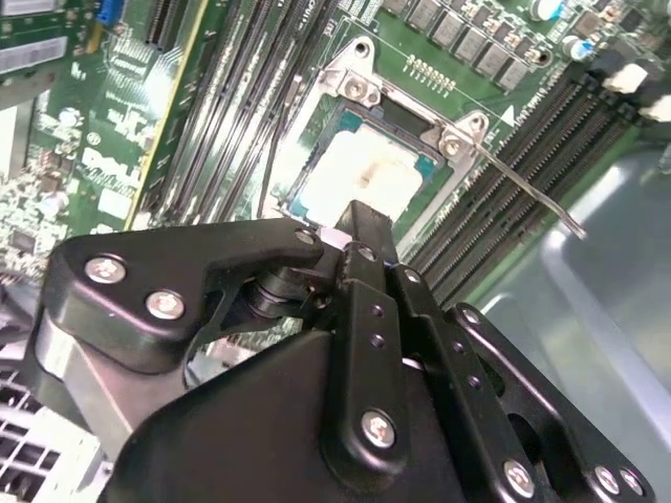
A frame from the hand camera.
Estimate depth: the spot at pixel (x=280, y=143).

around 7.0 inches

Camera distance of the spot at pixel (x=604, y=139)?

around 6.8 inches

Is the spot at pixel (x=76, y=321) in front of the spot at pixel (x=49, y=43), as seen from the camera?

yes

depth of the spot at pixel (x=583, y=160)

around 7.0 inches

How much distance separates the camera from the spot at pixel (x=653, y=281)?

around 5.8 inches

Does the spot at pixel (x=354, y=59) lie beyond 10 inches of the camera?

no

